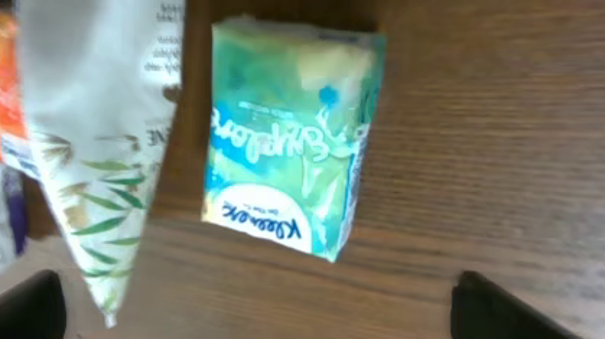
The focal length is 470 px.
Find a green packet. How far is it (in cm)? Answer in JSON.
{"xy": [299, 71], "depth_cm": 14.6}
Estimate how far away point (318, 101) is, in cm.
14.6
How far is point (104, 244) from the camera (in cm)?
17.0
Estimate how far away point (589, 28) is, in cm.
13.7
